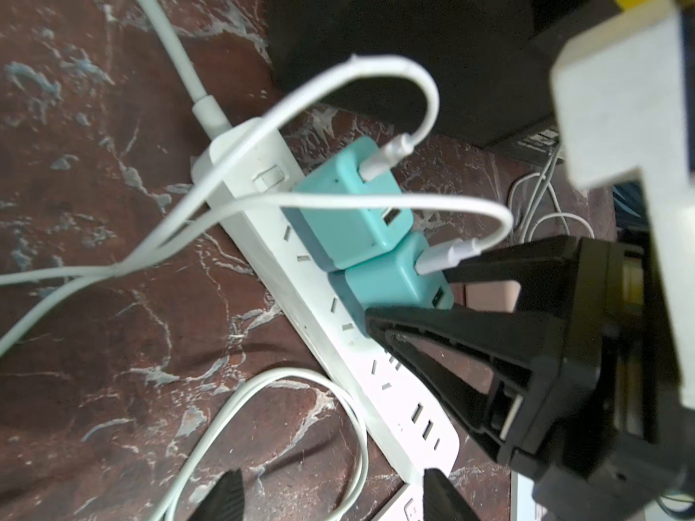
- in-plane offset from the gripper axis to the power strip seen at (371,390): 2 centimeters to the right, then 4 centimeters down
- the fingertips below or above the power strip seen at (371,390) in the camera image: below
